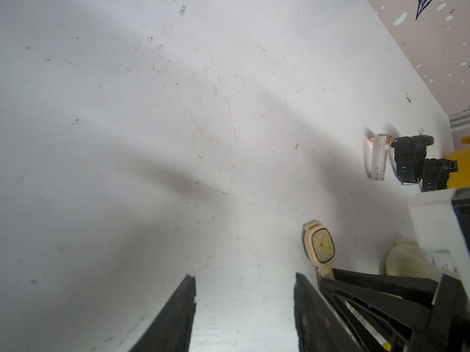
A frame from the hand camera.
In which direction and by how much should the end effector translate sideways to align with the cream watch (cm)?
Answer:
right 7.4 centimeters
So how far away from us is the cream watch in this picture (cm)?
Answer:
~19.2 centimeters
